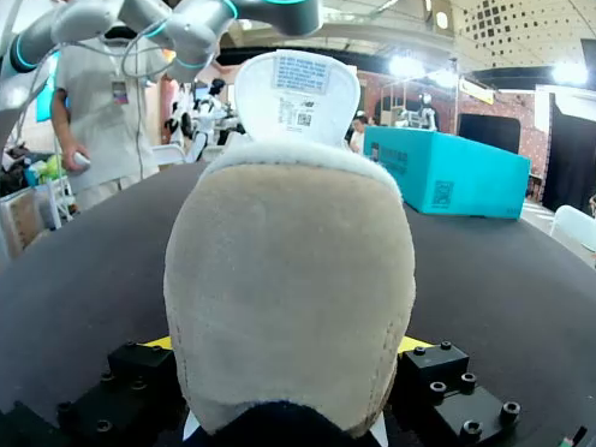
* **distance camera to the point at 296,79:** 14.0 cm
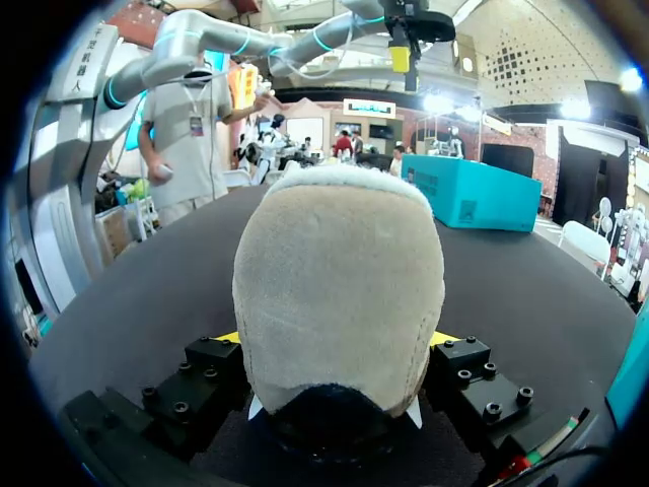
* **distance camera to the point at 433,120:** 463.9 cm
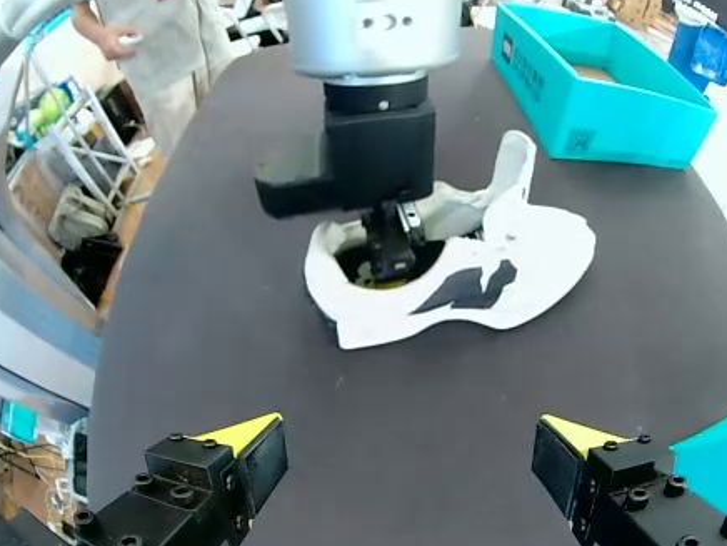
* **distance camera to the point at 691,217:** 35.5 cm
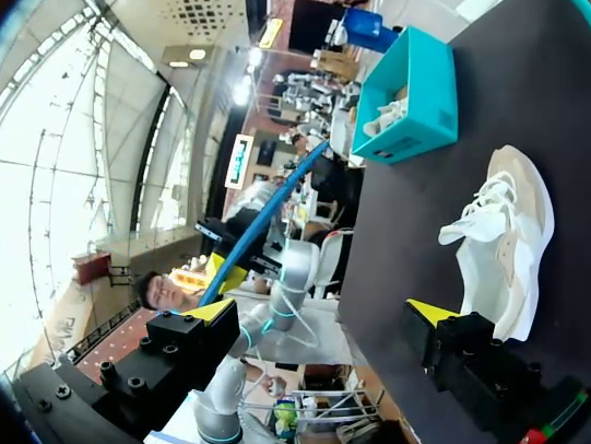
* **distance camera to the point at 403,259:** 55.3 cm
